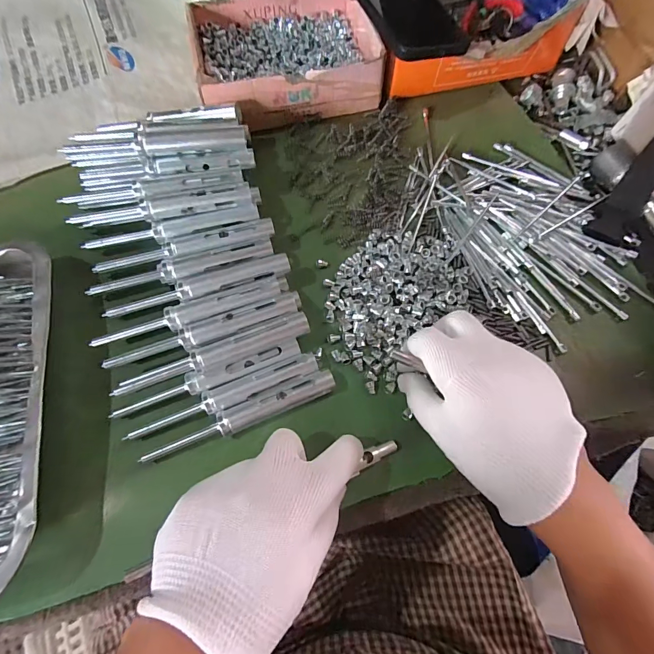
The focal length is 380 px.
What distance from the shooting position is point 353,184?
0.36 meters

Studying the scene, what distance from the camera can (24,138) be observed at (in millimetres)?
382

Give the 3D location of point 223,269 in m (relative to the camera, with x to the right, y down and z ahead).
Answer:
(-0.083, -0.047, 0.302)

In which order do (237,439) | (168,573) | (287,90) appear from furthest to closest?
(287,90), (237,439), (168,573)

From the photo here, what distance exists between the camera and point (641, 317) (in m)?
0.30

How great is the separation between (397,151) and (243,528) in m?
0.35

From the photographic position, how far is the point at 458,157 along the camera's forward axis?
14.46 inches

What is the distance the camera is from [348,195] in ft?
1.16

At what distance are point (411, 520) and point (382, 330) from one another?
217 millimetres

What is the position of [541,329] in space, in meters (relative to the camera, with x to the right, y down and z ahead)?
(0.172, 0.002, 0.302)

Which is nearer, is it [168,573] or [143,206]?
[168,573]

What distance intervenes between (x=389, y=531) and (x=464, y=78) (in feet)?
1.54

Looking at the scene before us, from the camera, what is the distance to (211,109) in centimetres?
34.4

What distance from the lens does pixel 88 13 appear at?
1.428 ft

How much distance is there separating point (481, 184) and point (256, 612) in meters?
0.36

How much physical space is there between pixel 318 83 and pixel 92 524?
0.40 metres

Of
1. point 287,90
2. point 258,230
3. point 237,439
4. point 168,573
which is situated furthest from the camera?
point 287,90

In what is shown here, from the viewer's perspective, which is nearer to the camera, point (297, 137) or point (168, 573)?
point (168, 573)

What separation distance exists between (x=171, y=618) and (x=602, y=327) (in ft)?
1.15

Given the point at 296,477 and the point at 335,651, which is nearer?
the point at 296,477

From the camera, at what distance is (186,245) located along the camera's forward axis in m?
0.30

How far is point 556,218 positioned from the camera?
33.2cm

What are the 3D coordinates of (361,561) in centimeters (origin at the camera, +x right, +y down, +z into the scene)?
(3.7, 25.2, 40.4)
